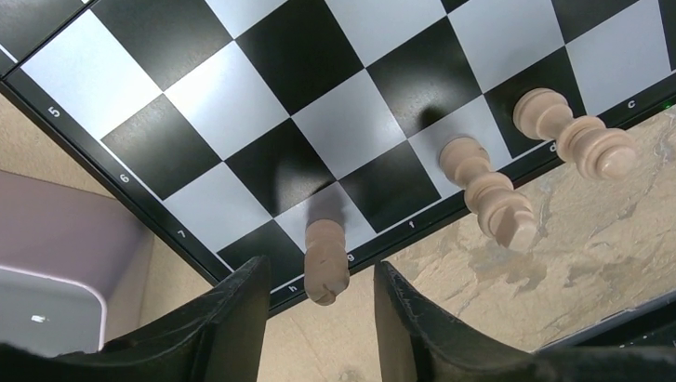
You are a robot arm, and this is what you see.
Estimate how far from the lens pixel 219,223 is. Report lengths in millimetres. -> About 168 mm
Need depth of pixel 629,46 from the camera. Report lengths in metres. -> About 0.142 m
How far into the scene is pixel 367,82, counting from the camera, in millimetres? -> About 142 mm
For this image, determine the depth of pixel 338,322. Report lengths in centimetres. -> About 22.4 cm
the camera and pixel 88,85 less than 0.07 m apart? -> No
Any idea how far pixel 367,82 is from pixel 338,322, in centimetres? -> About 13.9 cm
